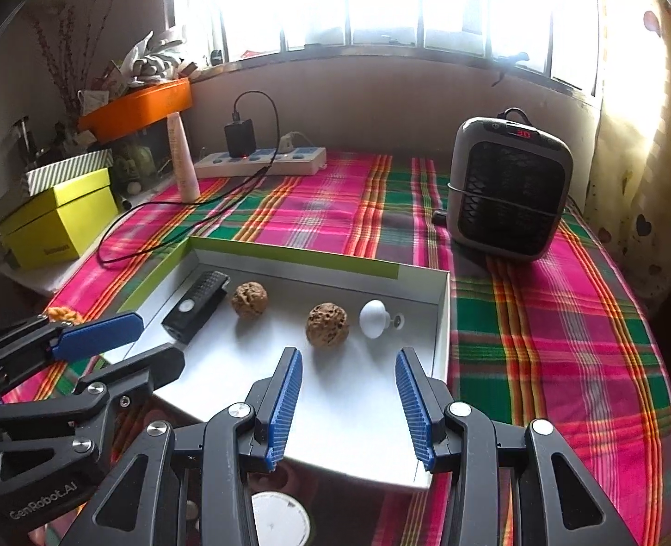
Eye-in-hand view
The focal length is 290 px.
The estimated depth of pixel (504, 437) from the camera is 6 centimetres.
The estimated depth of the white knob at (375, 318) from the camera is 18 centimetres.
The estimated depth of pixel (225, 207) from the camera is 37 centimetres.
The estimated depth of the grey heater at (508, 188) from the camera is 21 centimetres.
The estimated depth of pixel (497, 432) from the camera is 6 centimetres.
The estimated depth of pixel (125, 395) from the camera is 8 centimetres.
